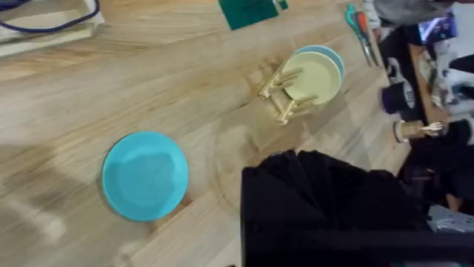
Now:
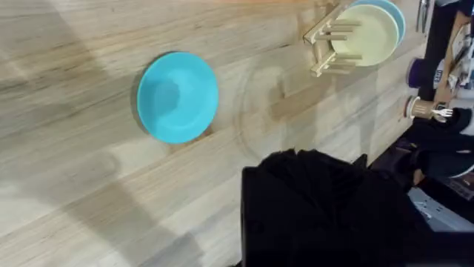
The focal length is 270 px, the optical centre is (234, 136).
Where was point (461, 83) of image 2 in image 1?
[446, 100]
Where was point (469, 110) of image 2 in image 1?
[466, 121]
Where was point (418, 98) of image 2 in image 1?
[402, 121]
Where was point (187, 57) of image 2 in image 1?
[146, 135]
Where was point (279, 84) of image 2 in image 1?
[249, 140]
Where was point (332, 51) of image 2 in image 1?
[291, 99]
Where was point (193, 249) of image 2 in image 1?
out of view
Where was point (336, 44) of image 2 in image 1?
[291, 92]
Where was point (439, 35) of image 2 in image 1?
[402, 66]
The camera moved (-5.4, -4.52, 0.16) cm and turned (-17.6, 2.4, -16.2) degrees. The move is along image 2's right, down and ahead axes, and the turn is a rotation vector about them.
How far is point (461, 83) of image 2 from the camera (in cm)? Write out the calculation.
Same point in image 1: (446, 100)
Lens distortion: small
Without the rotation = (446, 100) rotated by (17.6, -2.4, 16.2) degrees = (453, 77)
Disparity in x = 453 - 461 = -8 px, too small to triangulate
Estimated depth: about 190.9 cm
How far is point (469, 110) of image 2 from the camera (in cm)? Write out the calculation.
Same point in image 1: (466, 121)
Lens distortion: small
Without the rotation = (466, 121) rotated by (17.6, -2.4, 16.2) degrees = (460, 103)
Disparity in x = 460 - 469 = -9 px, too small to triangulate
Estimated depth: about 140.9 cm
